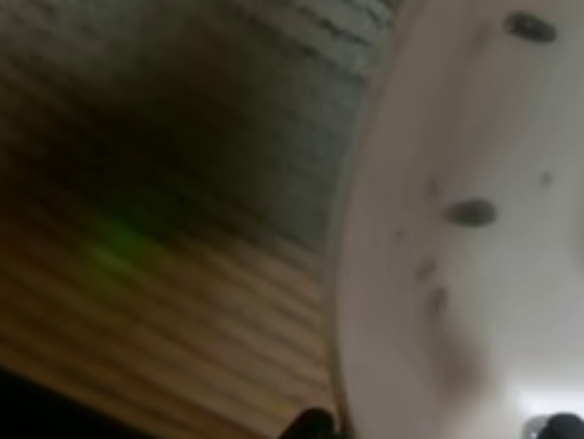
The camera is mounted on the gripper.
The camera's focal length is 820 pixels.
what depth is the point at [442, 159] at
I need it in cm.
about 8.8 centimeters

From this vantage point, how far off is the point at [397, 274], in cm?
about 9.4 centimeters

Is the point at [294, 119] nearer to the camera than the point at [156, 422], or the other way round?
the point at [294, 119]

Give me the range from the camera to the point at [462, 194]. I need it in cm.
about 9.2 centimeters

